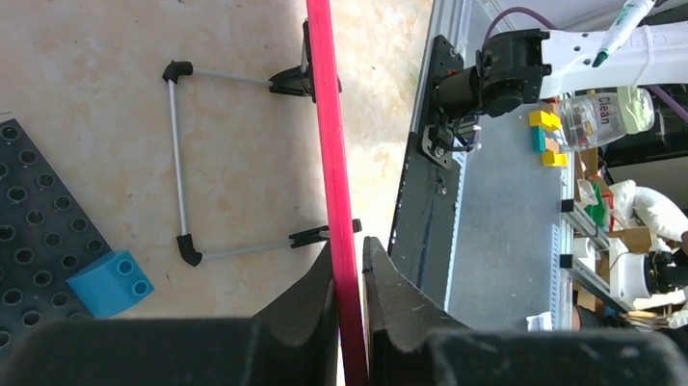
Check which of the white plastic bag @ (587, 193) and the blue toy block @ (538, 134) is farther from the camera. white plastic bag
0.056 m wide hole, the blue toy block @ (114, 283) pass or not Yes.
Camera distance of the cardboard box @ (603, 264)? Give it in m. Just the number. 1.017
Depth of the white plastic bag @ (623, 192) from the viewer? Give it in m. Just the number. 2.936
